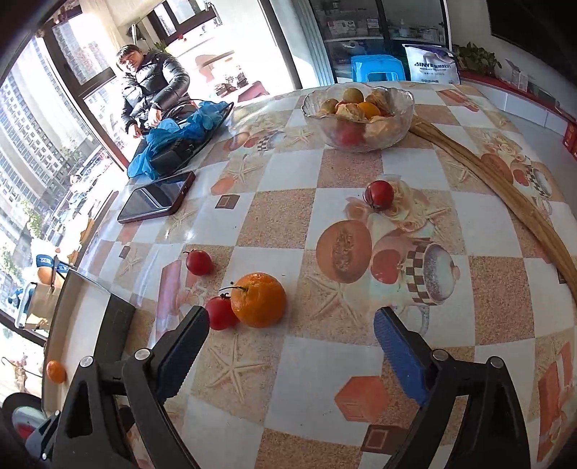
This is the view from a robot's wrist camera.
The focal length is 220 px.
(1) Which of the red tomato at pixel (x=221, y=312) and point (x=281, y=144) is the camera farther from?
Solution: In terms of distance to the camera, between the red tomato at pixel (x=221, y=312) and point (x=281, y=144) the larger belongs to point (x=281, y=144).
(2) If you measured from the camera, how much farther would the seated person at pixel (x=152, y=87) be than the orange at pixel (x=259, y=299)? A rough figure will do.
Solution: The range offset of the seated person at pixel (x=152, y=87) beyond the orange at pixel (x=259, y=299) is 68 cm.
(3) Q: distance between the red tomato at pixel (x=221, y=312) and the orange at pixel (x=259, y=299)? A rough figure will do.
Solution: Measured point to point, the red tomato at pixel (x=221, y=312) and the orange at pixel (x=259, y=299) are 3 cm apart.
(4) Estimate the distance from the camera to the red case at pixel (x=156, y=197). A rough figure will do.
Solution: The camera is separated from the red case at pixel (x=156, y=197) by 28 cm.
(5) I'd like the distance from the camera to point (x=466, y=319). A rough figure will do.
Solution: The camera sees point (x=466, y=319) at a depth of 10 cm.
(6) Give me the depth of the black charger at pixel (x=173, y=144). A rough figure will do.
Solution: The camera sees the black charger at pixel (x=173, y=144) at a depth of 30 cm.
